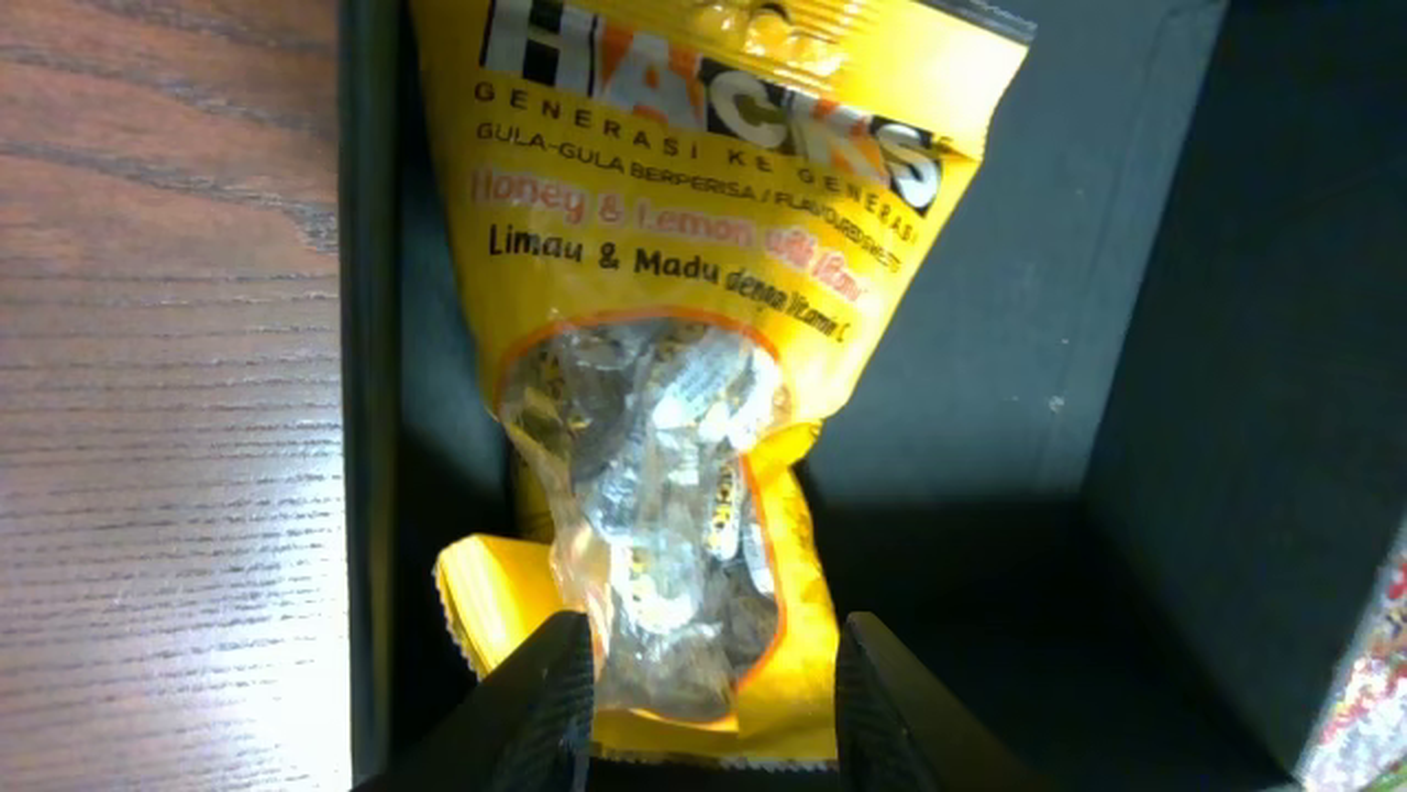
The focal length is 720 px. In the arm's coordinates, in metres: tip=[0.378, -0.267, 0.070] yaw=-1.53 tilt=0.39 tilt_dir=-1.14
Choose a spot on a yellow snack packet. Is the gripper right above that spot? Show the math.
Yellow snack packet: at (706, 168)
Going straight down, the gripper lands at: (631, 528)
Error right in the picture ~ 0.018 m
Error up in the picture ~ 0.061 m
Picture right, in the arm's axes = (cos(yaw), sin(yaw)) = (cos(-1.53), sin(-1.53)) = (0.041, -0.999)
Picture up, in the arm's axes = (-sin(yaw), cos(yaw)) = (0.999, 0.041)
Move = error right * picture right + error up * picture up = 0.018 * (0.041, -0.999) + 0.061 * (0.999, 0.041) = (0.062, -0.015) m
Goal = tip + move = (0.378, -0.267) + (0.062, -0.015) = (0.440, -0.282) m
Distance to move = sqrt(0.062**2 + (-0.015)**2) = 0.064 m
Lined up (within 0.02 m)? 0.064 >= 0.02, so no
